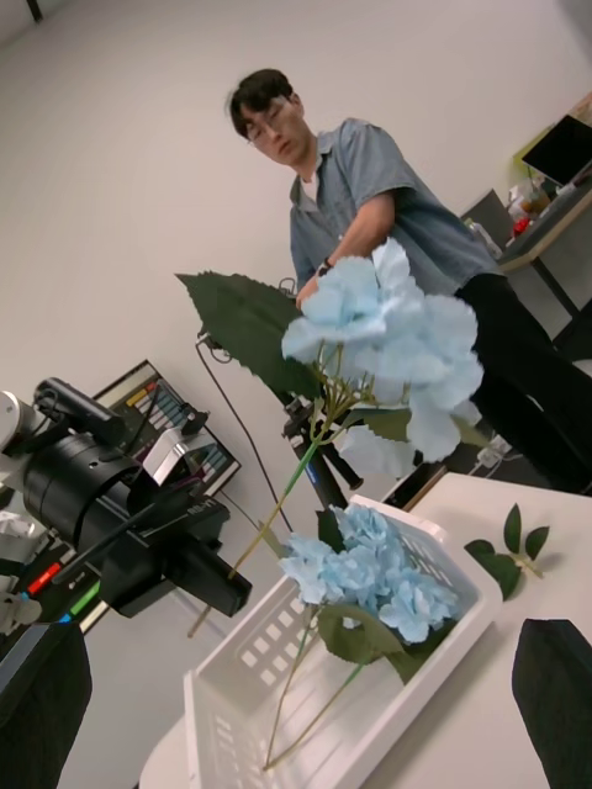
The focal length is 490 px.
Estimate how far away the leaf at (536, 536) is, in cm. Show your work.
Physical size ≈ 3.7 cm
Edges: (528, 555), (542, 526)
Size in pixels = √((542 − 528)² + (555 − 526)²) = 32 px
Depth = focal length × physical size / size in pixels = 490 × 3.7 / 32 = 56.7 cm
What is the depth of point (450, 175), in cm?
231.2
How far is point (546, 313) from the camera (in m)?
2.405
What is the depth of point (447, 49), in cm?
228.3
